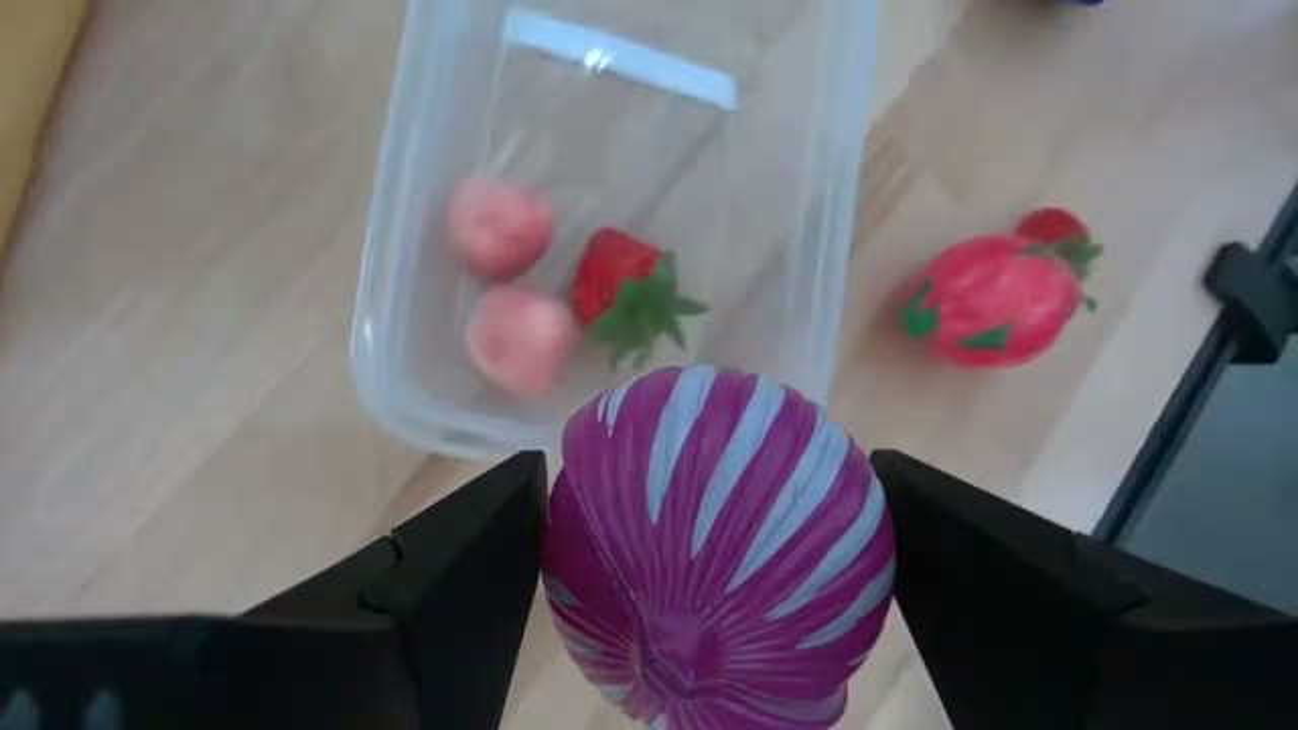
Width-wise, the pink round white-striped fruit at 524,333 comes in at 29 millimeters.
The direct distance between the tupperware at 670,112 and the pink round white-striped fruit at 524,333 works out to 98 millimeters.
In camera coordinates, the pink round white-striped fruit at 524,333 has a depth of 183 millimeters.
